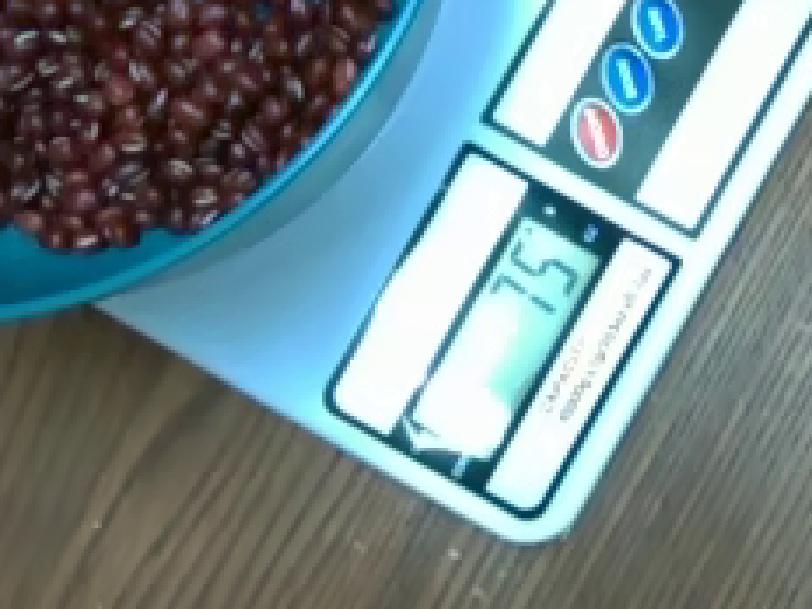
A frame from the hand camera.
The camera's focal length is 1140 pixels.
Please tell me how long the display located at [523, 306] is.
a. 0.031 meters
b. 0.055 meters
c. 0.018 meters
b.
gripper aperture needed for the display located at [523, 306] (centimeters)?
2.1 centimeters
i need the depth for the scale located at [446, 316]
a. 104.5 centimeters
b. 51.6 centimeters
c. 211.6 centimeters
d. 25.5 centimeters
d.
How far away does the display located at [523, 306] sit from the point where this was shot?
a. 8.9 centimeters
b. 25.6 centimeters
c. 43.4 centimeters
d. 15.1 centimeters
b.
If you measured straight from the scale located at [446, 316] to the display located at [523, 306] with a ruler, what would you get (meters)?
0.017 meters
